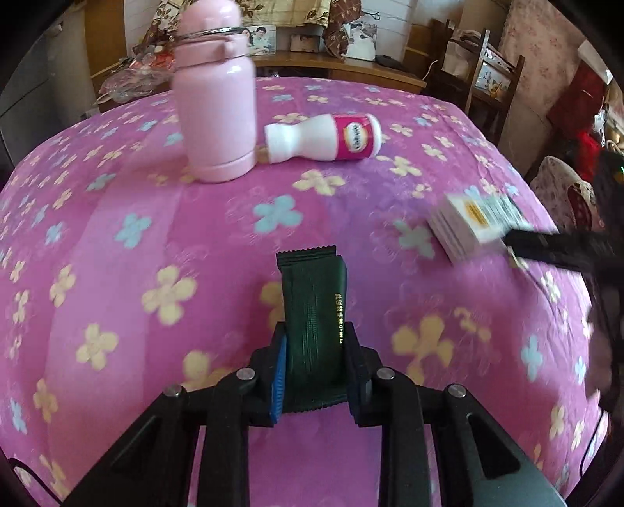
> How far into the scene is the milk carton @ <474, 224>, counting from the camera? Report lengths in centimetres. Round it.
14
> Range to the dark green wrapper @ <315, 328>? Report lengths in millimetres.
106
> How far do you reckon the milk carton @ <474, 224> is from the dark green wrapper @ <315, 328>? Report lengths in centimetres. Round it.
14
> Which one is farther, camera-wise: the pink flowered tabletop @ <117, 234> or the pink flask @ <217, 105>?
pink flowered tabletop
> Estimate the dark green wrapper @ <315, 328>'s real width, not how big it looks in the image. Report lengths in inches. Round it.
1
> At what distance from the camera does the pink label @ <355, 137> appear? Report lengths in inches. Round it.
8
